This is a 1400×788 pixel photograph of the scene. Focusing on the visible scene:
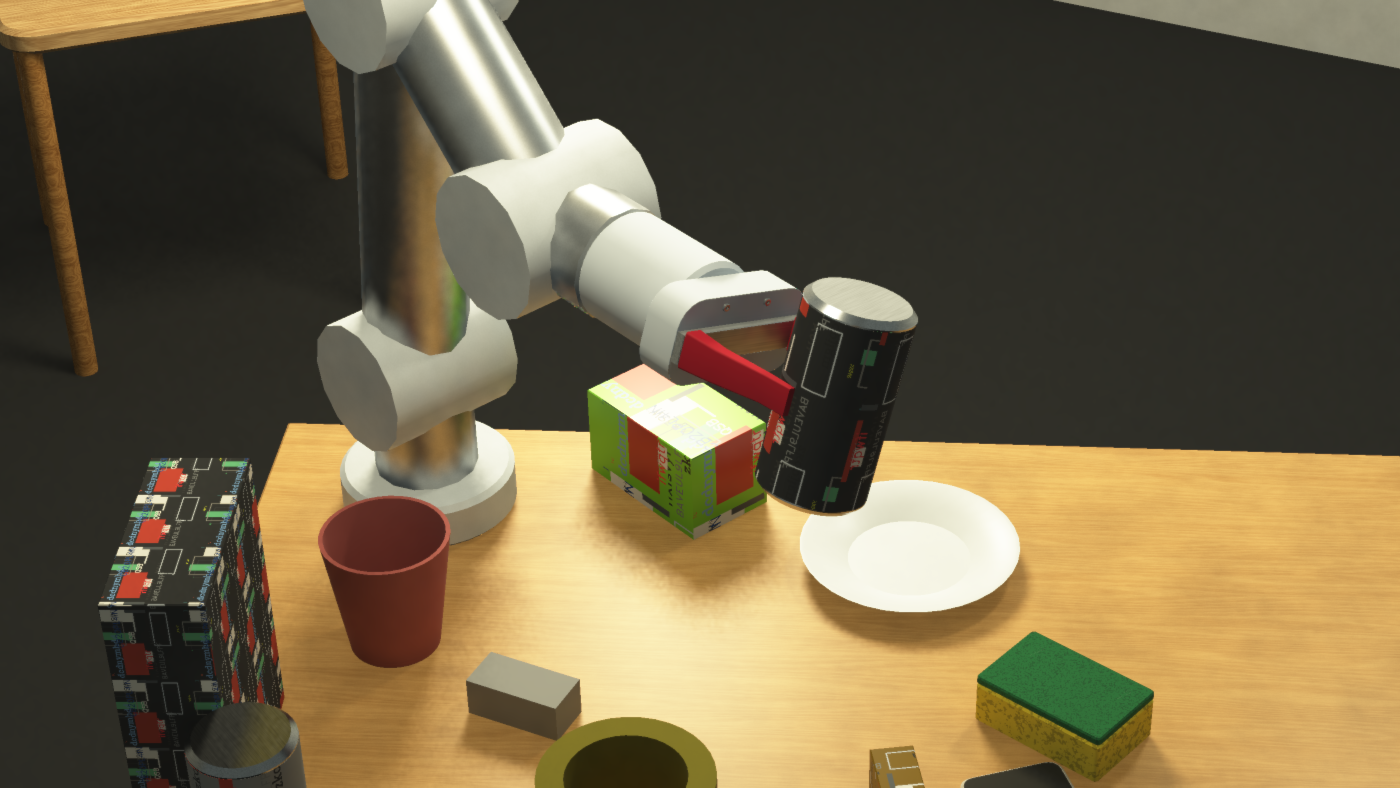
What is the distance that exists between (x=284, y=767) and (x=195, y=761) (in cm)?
5.1

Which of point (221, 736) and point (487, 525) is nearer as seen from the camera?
point (221, 736)

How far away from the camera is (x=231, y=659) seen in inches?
63.15

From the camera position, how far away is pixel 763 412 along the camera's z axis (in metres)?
3.133

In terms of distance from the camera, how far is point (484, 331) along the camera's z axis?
1856mm

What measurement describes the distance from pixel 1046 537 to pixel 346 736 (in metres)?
0.513

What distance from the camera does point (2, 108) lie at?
12.527 feet

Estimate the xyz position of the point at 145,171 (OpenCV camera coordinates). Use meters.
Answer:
(-0.757, -0.304, 3.654)

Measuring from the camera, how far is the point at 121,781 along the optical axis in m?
2.625

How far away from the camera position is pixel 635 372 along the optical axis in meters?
1.950

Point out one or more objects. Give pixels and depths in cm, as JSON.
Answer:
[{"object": "can", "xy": [836, 396], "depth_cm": 147.7}, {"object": "block", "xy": [524, 696], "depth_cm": 171.7}]

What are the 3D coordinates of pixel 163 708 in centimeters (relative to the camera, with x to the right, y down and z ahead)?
(-31.6, 18.5, 157.9)

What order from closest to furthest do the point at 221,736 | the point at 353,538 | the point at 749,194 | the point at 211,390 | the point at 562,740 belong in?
the point at 221,736
the point at 562,740
the point at 353,538
the point at 211,390
the point at 749,194

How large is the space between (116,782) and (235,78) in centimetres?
151.2

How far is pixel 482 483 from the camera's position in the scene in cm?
190.0

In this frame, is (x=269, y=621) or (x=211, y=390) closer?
(x=269, y=621)

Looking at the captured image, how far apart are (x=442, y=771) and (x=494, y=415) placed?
57.42 inches

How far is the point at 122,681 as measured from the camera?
1.568m
